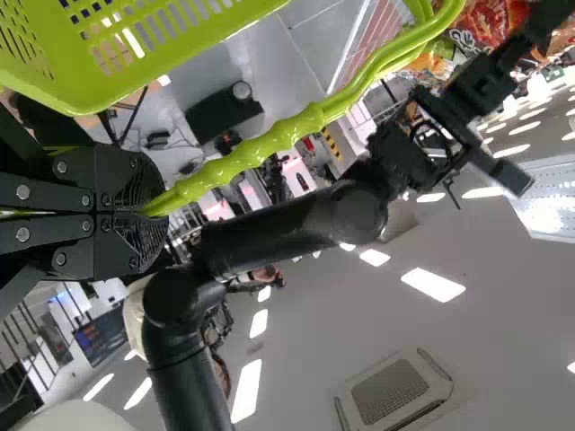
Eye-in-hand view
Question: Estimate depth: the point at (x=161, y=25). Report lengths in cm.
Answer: About 33.9 centimeters.

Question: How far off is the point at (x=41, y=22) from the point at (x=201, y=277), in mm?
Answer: About 306 millimeters.

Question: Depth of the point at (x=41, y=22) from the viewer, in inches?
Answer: About 12.2 inches.

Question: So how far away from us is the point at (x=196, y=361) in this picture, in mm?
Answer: About 440 millimeters.

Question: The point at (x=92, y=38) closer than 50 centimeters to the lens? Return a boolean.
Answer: True

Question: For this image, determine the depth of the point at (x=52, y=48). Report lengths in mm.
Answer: About 313 millimeters.

